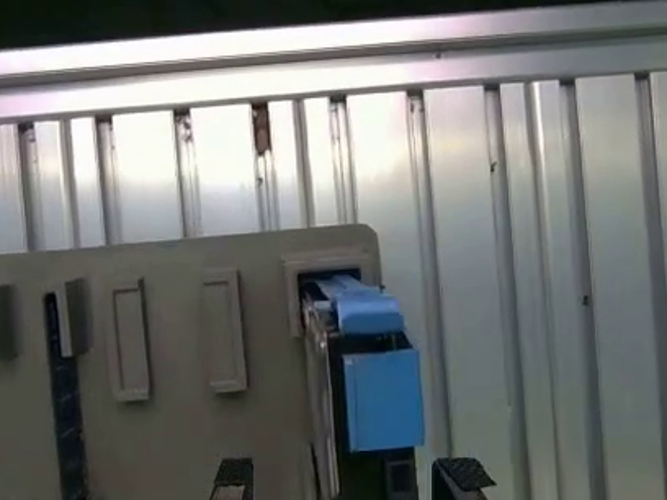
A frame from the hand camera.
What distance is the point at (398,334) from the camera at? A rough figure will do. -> Somewhere near 0.18 m.
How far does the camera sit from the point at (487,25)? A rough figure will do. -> Close to 0.33 m.
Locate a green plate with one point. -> I can't answer that: there isn't a green plate in the photo.
